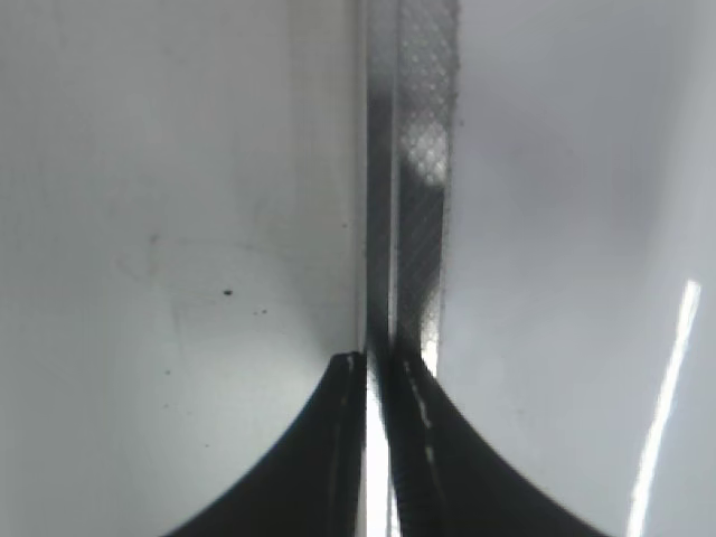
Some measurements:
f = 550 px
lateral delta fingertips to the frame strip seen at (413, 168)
Roughly 0.01 meters right.
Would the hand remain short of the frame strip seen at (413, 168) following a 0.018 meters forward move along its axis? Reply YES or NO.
NO
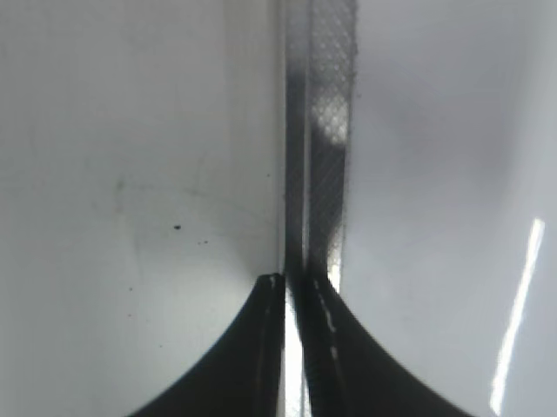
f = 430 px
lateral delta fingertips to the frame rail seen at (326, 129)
Roughly 0.01 meters right.
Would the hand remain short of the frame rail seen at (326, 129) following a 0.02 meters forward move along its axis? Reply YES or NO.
NO
